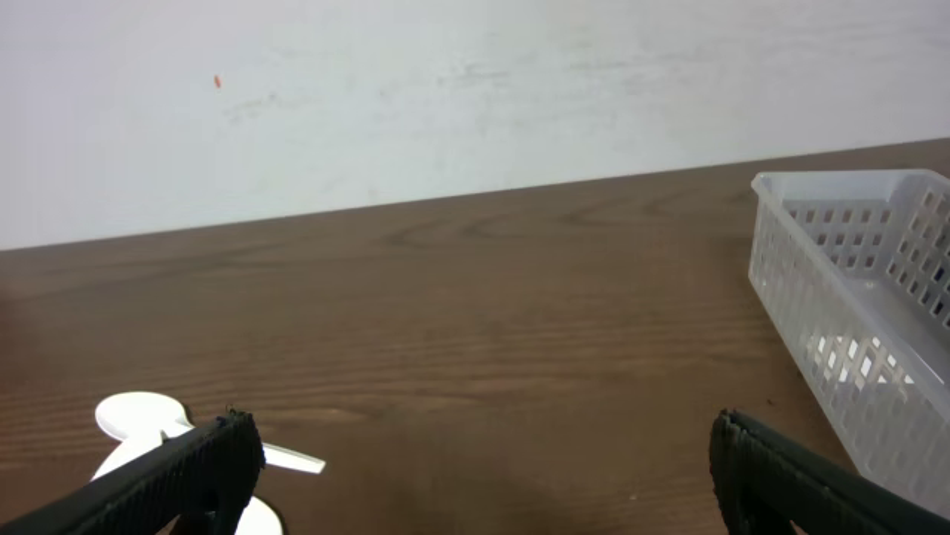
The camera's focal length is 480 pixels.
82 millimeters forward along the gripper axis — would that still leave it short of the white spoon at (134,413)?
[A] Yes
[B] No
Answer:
A
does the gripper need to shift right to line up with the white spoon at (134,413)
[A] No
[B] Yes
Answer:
A
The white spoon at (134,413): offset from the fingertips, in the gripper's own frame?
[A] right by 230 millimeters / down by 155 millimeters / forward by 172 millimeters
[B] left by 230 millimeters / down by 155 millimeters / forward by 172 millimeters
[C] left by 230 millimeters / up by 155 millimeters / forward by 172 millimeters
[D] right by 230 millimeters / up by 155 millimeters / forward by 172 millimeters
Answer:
B
